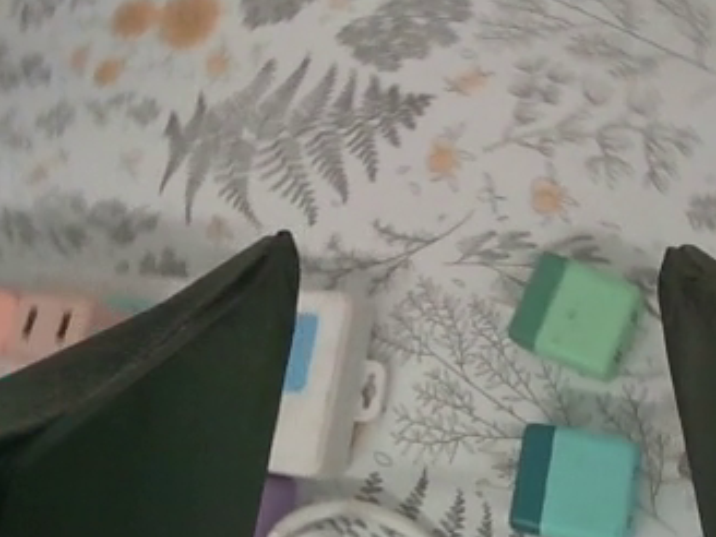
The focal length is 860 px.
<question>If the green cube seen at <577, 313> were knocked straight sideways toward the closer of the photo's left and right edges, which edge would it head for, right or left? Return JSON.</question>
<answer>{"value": "right"}</answer>
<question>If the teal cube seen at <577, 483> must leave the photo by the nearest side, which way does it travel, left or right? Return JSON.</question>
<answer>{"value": "right"}</answer>
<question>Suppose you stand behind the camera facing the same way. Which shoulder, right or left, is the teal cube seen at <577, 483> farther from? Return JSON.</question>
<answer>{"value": "left"}</answer>
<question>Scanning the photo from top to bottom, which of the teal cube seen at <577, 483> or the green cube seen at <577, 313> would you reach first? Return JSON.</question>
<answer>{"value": "the green cube"}</answer>
